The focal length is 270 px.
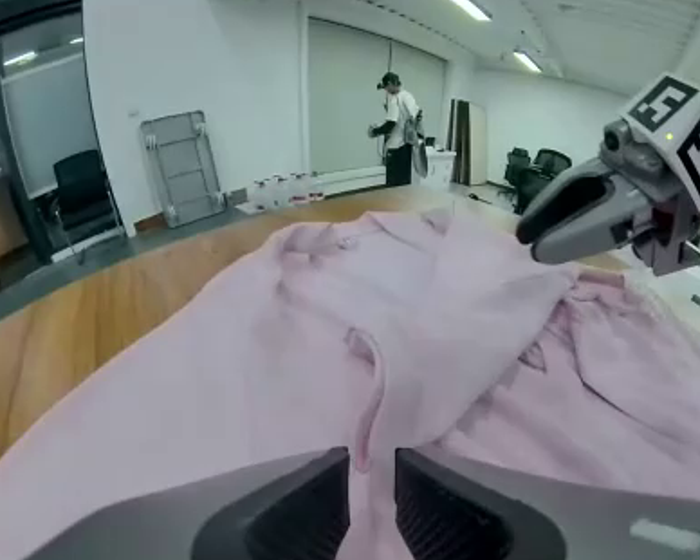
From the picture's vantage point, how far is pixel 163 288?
0.28 meters

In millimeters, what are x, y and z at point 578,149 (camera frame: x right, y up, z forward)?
(4403, 2751, 4208)

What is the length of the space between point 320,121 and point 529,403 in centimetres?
420.1

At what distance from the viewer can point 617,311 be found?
0.747 feet

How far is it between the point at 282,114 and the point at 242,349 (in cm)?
373.9

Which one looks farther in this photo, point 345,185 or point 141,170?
point 345,185

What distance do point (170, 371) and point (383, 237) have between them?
0.994ft

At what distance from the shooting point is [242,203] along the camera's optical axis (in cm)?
326.5

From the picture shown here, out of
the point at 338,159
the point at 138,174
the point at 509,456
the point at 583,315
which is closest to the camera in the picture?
the point at 509,456

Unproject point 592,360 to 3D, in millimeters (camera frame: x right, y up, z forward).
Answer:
(211, -64, 179)

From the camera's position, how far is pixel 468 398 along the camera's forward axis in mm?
153

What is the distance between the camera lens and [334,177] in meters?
4.07

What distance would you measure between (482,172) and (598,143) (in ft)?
8.44

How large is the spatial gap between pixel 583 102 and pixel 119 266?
6.84 m

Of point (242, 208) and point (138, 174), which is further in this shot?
point (242, 208)

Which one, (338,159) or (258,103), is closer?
(258,103)

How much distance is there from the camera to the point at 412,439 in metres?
0.14

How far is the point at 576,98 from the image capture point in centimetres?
388.6

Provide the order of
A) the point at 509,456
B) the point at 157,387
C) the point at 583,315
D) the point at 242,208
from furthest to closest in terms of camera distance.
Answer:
the point at 242,208 > the point at 583,315 > the point at 157,387 > the point at 509,456

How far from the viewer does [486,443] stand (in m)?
0.14

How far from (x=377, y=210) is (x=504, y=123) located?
6623 mm

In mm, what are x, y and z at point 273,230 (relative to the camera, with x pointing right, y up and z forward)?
(-117, 77, 414)

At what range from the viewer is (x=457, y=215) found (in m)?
0.39
